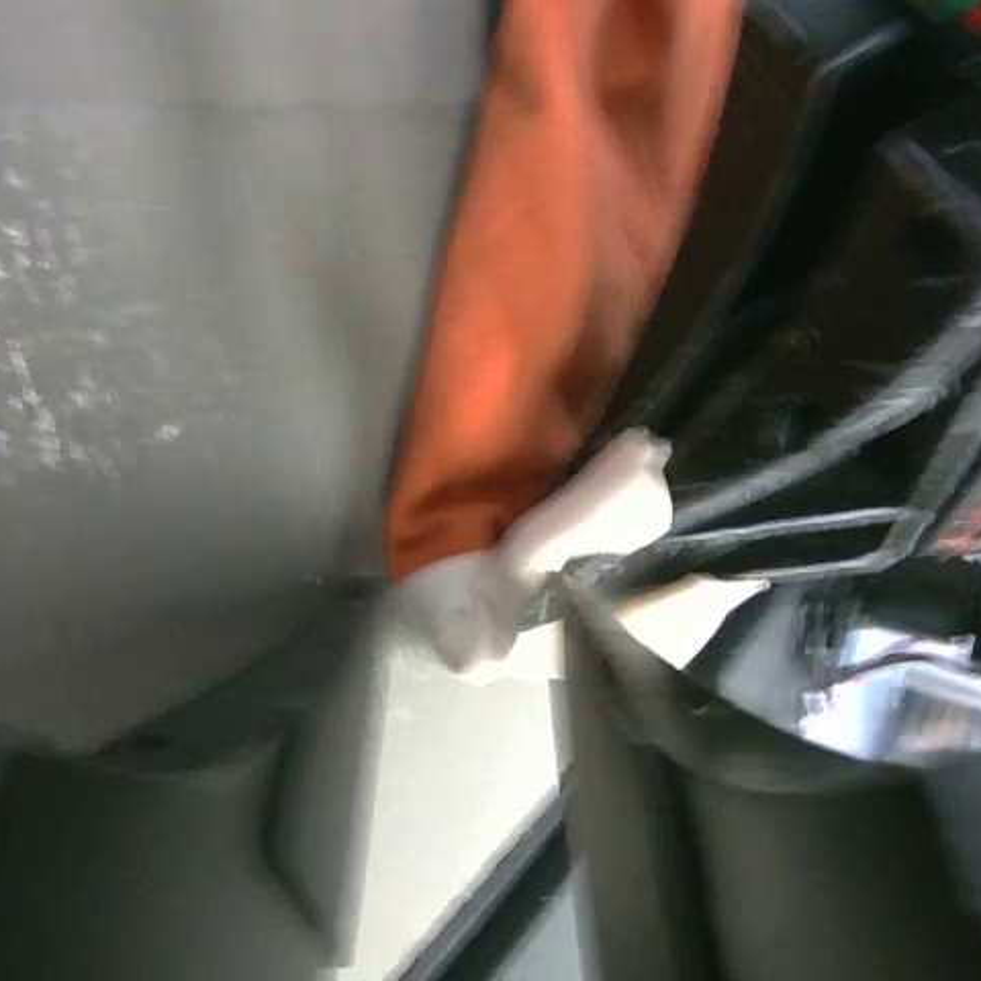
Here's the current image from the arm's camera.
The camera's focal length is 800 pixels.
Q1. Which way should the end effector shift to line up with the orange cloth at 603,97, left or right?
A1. right

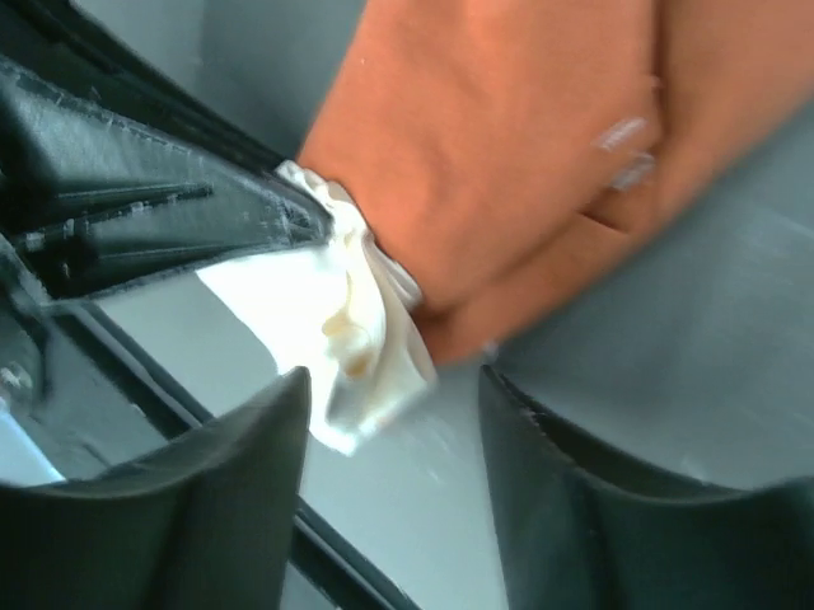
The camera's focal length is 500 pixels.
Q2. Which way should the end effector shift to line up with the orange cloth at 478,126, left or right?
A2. right

